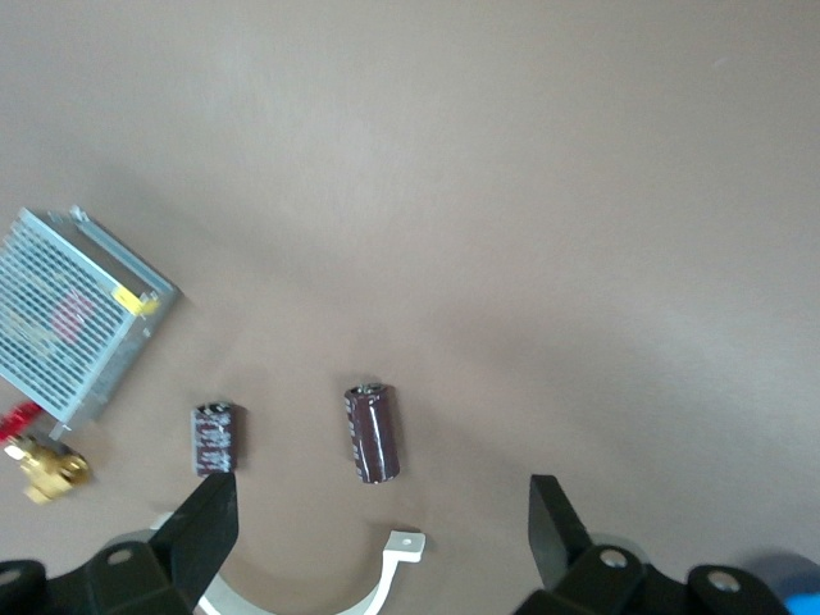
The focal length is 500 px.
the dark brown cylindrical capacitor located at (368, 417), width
2.8 cm.

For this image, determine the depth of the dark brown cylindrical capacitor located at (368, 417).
33.1 cm.

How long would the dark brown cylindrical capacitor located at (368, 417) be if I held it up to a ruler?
6.6 cm.

